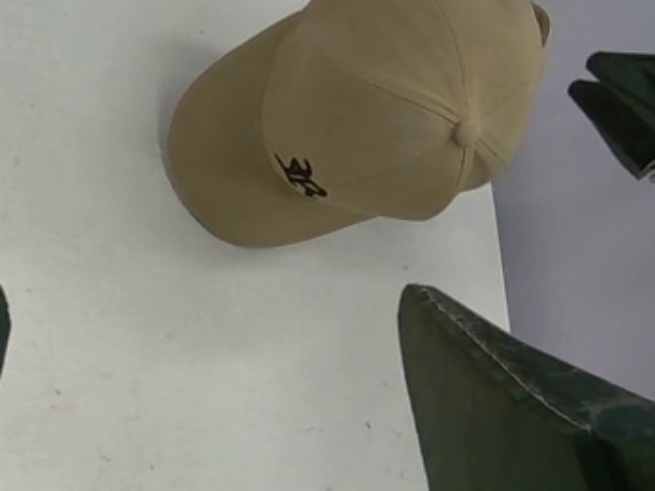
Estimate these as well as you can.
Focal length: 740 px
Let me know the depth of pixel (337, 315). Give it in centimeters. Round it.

~67 cm.

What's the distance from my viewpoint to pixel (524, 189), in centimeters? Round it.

~95 cm.

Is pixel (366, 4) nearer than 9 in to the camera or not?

No.

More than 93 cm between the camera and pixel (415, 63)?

No.

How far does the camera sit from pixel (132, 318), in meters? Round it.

~0.51 m.

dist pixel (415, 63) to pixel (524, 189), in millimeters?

~554 mm.

